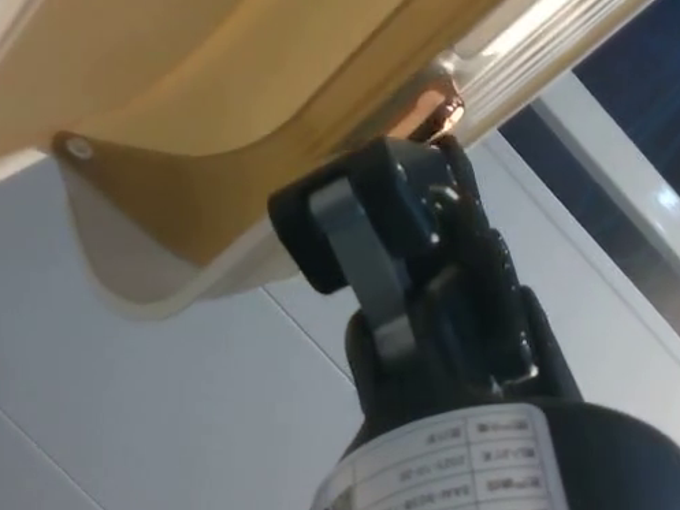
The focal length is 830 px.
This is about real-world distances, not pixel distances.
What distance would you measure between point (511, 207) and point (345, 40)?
984 millimetres

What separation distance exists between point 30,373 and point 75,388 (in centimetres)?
7.2

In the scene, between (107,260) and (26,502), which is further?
(26,502)

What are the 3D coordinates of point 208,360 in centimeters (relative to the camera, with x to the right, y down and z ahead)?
(-20.9, 16.8, 131.4)

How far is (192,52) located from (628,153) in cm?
161.8

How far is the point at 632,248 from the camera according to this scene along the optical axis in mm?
1958

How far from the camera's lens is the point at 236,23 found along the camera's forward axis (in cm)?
45.2

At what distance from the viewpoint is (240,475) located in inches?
52.38

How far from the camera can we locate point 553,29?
29.4 centimetres

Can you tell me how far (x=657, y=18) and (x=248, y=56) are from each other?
6.296ft

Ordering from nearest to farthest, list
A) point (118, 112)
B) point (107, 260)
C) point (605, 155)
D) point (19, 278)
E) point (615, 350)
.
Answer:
point (107, 260), point (118, 112), point (19, 278), point (615, 350), point (605, 155)

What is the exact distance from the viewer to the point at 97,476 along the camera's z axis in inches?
51.39

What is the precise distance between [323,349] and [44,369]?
0.436 metres

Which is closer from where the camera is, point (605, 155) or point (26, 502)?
point (26, 502)

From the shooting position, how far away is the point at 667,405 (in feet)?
4.646

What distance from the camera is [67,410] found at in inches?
50.90

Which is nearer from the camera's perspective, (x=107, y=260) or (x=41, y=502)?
(x=107, y=260)

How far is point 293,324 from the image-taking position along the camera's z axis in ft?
4.349

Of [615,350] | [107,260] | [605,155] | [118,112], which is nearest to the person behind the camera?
[107,260]

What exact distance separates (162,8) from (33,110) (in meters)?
0.093

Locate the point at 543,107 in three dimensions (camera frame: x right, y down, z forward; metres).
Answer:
(0.451, -0.327, 1.874)

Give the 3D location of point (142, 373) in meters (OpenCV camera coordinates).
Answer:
(-0.311, 0.188, 1.303)

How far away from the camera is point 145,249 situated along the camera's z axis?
39.8cm
